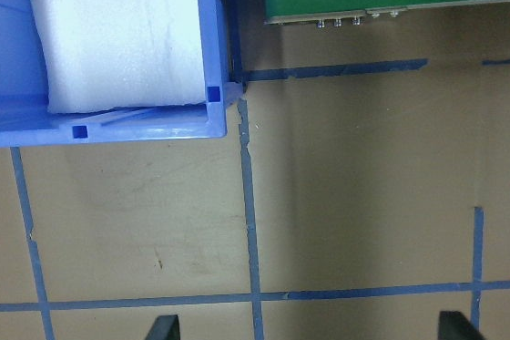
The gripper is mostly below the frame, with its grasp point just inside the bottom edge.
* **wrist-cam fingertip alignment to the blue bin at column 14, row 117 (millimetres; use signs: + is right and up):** [-233, +82]
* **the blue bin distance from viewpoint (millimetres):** 356
